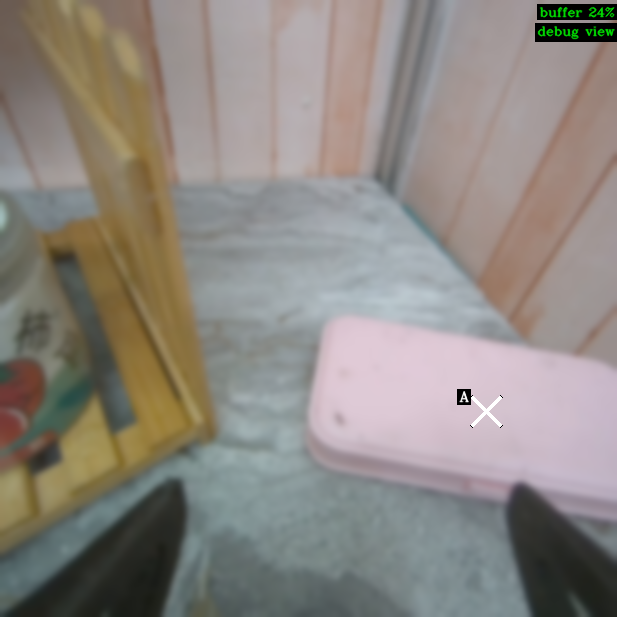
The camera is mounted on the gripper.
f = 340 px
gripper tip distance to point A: 0.13 meters
